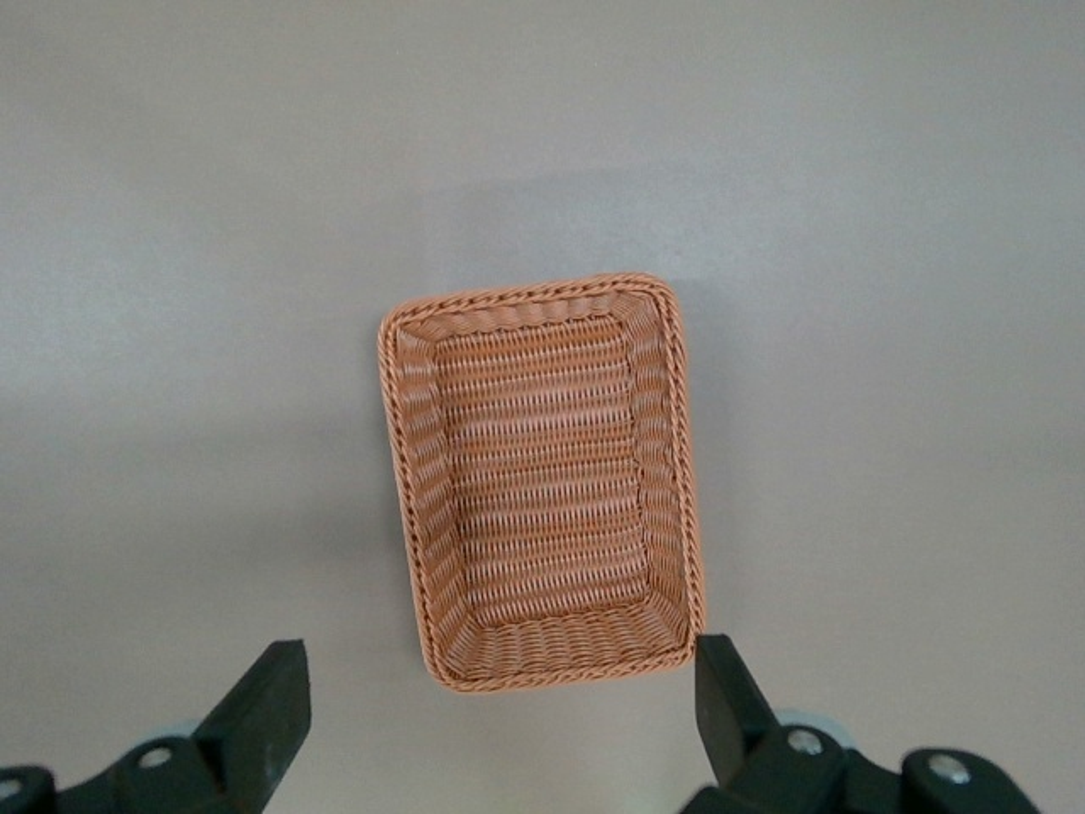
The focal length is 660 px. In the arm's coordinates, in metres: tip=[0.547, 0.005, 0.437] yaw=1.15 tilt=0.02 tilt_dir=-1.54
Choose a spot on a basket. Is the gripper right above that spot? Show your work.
Basket: pixel (536, 407)
Where the gripper would land: (538, 417)
Error right in the image: about -0.001 m
Error up in the image: about 0.009 m
Image right, in the arm's axes = (cos(yaw), sin(yaw)) = (cos(1.15), sin(1.15)) = (0.408, 0.913)
Image up, in the arm's axes = (-sin(yaw), cos(yaw)) = (-0.913, 0.408)
Move = error right * image right + error up * image up = -0.001 * (0.408, 0.913) + 0.009 * (-0.913, 0.408) = (-0.009, 0.003) m
Target = tip + move = (0.547, 0.005) + (-0.009, 0.003) = (0.538, 0.008) m
Distance to move = sqrt((-0.009)^2 + 0.003^2) = 0.009 m
Lined up (within 0.02 m)? 0.009 < 0.02, so yes
